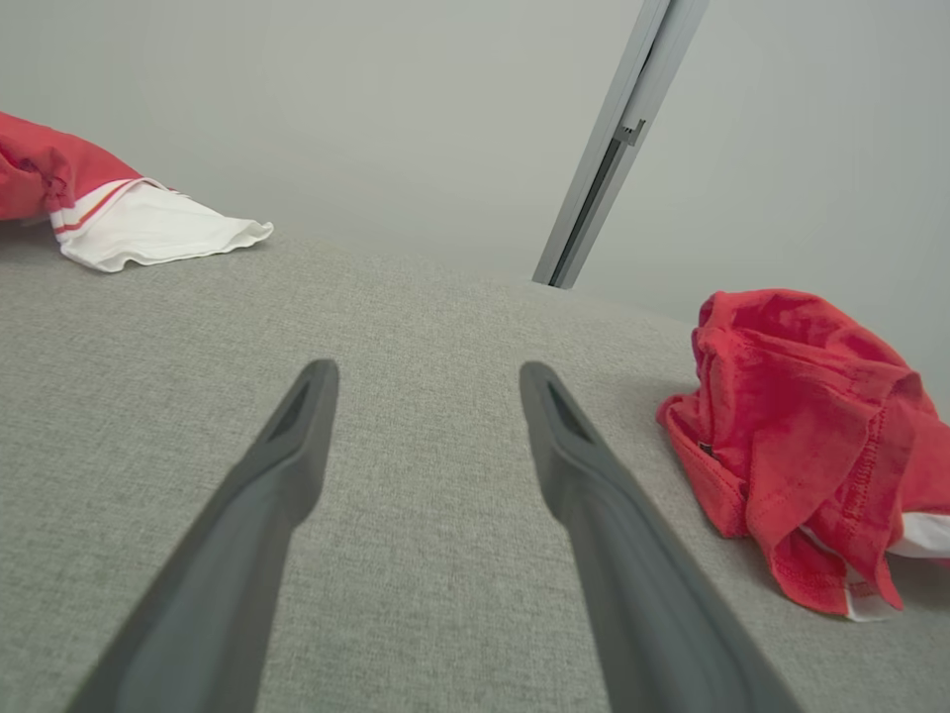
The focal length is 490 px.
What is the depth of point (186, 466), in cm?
19.5
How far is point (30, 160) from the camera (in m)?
0.258
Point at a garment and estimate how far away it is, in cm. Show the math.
Pixel: (802, 415)
Opposite edges: (758, 544), (926, 391)
Size in the image = sqrt((926 - 758)^2 + (544 - 391)^2) = 227 px
Real size: about 9.9 cm
Depth = focal length * real size / size in the image = 490 * 9.9 / 227 = 21.4 cm
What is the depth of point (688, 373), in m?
0.358
